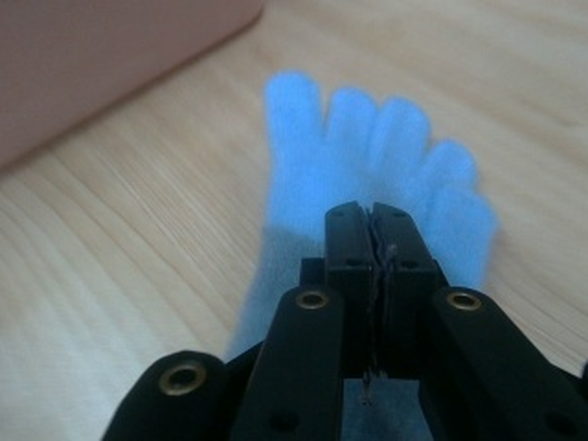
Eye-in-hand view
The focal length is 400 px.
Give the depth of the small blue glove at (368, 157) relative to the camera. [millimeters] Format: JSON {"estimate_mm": 112}
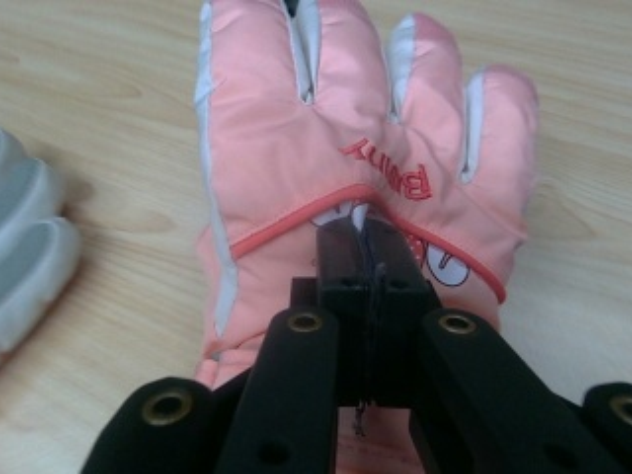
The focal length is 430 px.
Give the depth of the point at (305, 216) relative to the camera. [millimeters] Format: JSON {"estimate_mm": 105}
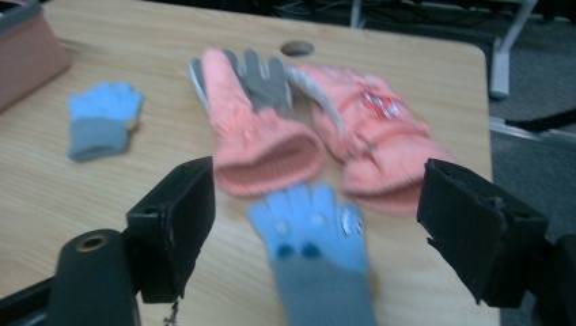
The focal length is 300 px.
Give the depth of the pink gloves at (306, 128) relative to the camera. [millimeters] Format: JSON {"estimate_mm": 244}
